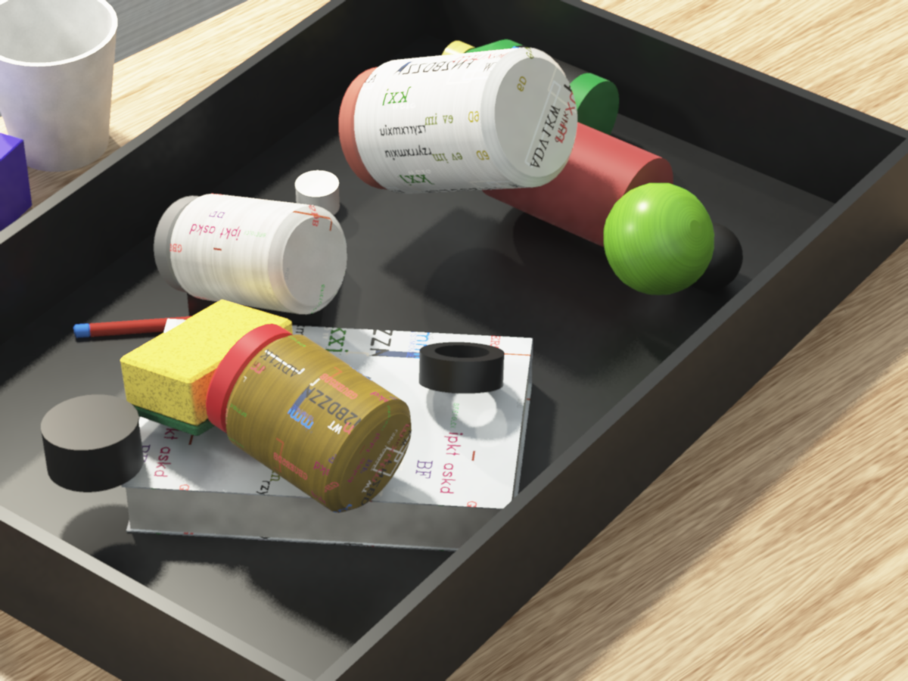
Find the distance between the spot at (514, 34) and the camera.
2.04 m

Estimate the distance between the camera and the spot at (759, 358).
1.79 m

Does the spot at (422, 464) fall at a range of less than 0.9 m from the camera?
nope

What depth would a depth sensor at the camera report for the cap located at (92, 443)?
1.66 m

